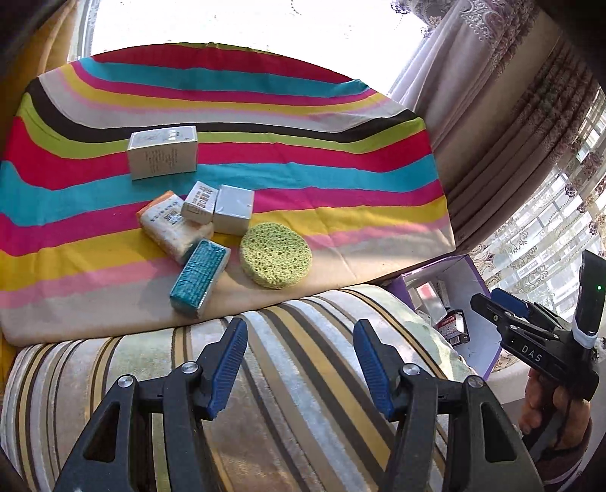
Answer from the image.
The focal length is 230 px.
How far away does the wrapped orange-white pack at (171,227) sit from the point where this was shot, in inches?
Approximately 7.9 inches.
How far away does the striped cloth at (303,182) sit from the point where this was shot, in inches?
Approximately 14.1 inches.
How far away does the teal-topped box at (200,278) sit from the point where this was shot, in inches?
Approximately 7.4 inches.
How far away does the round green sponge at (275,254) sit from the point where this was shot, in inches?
Approximately 9.7 inches.
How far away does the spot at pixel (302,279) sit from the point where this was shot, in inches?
Approximately 10.2 inches.
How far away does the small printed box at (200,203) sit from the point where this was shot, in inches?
Approximately 8.2 inches.
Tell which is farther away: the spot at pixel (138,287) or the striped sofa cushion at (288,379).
The spot at pixel (138,287).
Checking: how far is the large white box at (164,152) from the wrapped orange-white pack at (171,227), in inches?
Approximately 4.7 inches.
